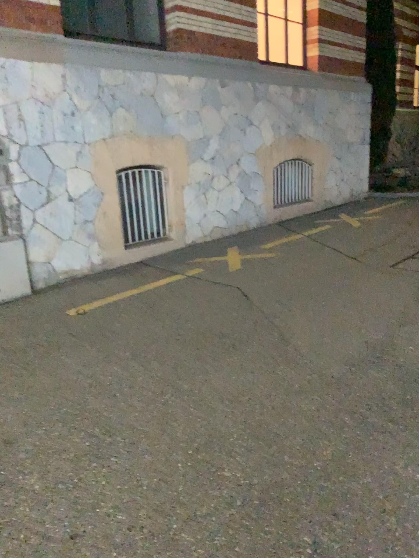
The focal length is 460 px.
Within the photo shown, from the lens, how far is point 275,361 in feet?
10.8

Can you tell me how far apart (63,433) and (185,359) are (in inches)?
41.1

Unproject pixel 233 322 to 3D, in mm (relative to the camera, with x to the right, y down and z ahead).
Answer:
(215, 429, 3988)

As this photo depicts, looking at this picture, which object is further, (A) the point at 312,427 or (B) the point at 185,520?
(A) the point at 312,427

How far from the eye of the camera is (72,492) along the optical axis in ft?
7.05

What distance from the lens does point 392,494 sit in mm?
2020

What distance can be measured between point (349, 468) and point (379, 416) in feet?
1.62

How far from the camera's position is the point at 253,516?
1960mm

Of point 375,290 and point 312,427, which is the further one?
point 375,290

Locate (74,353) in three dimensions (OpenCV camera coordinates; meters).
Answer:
(-1.05, 0.63, 3.61)

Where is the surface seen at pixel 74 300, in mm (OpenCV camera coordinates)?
(-1437, 299, 4953)

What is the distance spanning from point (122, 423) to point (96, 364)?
0.83 metres

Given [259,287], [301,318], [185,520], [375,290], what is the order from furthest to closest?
[259,287]
[375,290]
[301,318]
[185,520]

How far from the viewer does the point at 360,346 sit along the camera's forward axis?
3412 millimetres

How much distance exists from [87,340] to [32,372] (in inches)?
23.5

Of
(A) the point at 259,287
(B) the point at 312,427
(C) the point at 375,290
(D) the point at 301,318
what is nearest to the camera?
(B) the point at 312,427

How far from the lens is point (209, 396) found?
288cm

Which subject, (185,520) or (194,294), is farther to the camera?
(194,294)

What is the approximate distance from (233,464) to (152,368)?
116 centimetres

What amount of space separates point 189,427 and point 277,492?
67 cm

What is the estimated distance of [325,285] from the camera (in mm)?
4691

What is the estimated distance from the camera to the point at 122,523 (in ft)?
6.47

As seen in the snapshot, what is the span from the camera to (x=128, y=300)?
4.73 m
